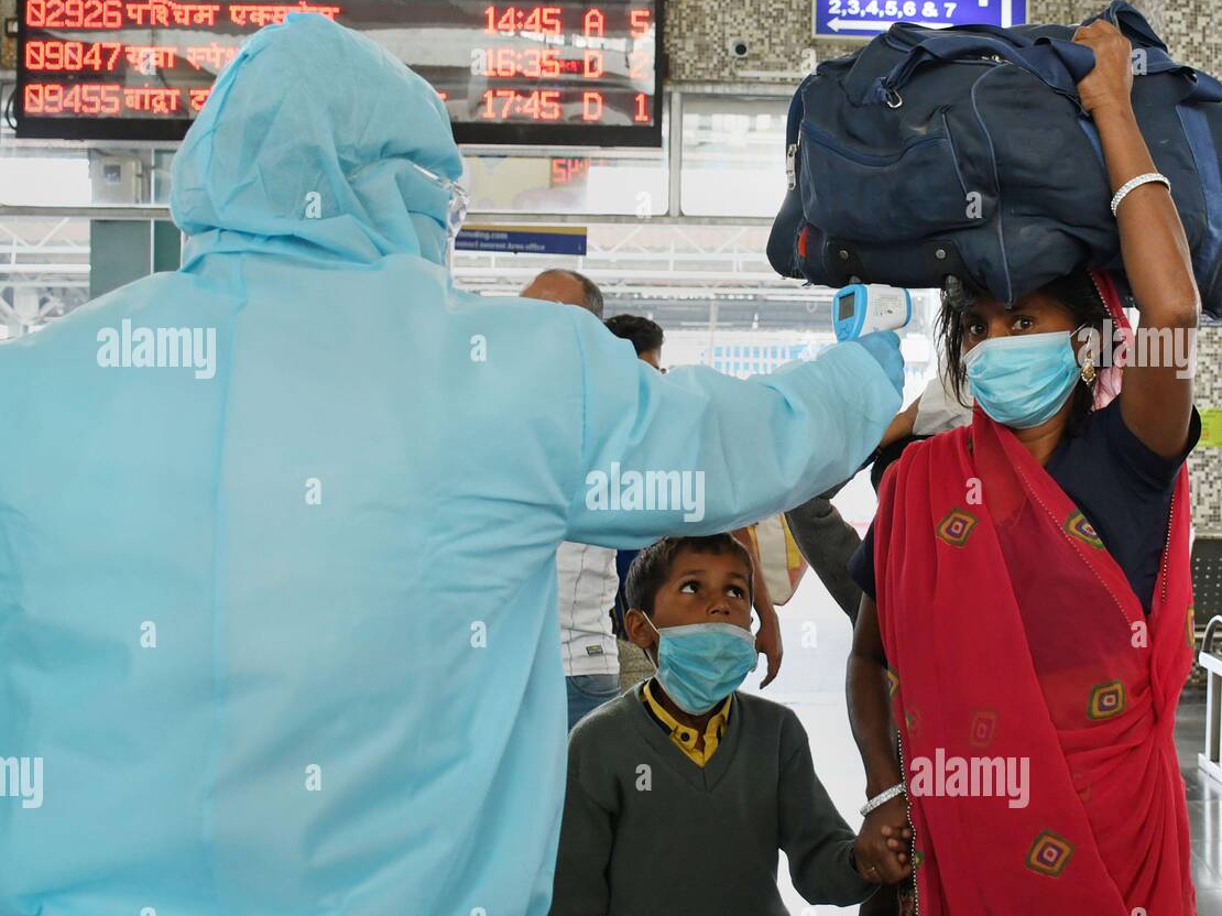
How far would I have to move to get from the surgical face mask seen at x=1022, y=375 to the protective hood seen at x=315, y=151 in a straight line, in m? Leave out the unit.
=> 0.883
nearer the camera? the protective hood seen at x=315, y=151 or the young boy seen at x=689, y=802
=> protective hood
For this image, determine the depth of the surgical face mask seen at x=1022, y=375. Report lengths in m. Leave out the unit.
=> 2.410
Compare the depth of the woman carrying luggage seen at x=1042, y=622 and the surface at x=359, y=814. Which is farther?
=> woman carrying luggage seen at x=1042, y=622
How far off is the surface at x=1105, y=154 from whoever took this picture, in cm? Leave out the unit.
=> 228.0
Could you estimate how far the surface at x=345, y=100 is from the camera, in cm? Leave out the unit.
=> 200.4
